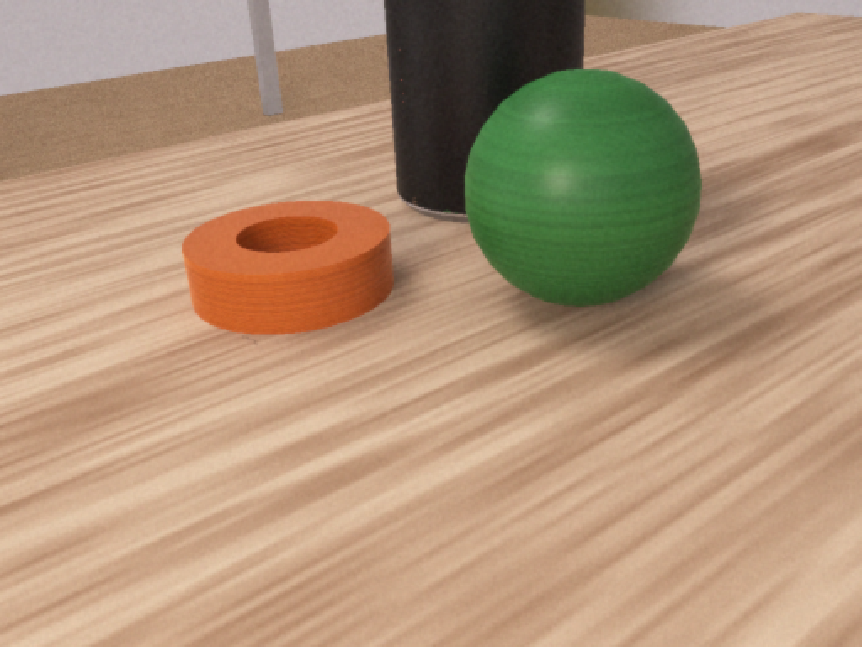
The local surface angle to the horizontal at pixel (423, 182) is 90 degrees.
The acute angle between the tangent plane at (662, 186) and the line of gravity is 14 degrees.
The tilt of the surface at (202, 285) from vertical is 1 degree.
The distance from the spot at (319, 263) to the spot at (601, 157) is 8 cm.
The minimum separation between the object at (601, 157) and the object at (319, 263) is 3 cm.
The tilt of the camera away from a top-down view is 63 degrees.
